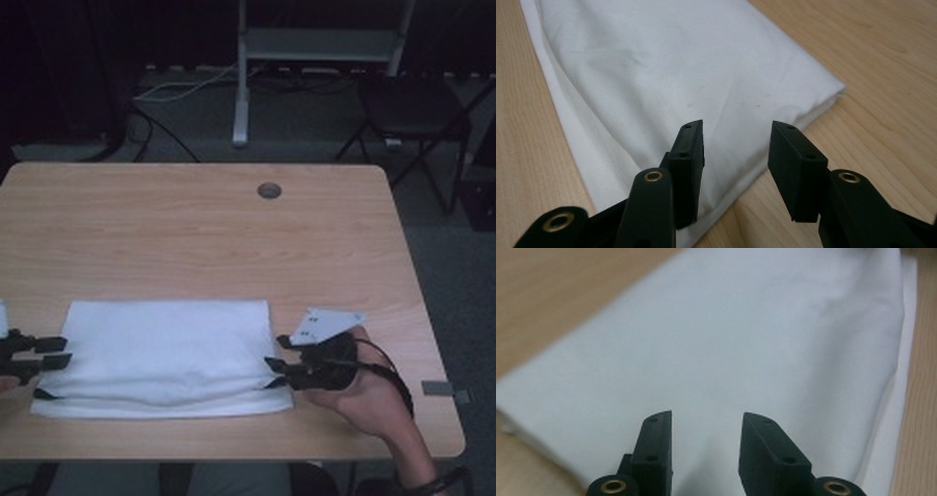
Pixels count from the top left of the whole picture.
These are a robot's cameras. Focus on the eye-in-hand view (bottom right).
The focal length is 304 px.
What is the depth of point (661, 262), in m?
0.266
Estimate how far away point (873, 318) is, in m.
0.225
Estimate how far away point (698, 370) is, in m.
0.185
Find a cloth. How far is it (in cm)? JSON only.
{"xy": [744, 350], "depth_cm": 19.9}
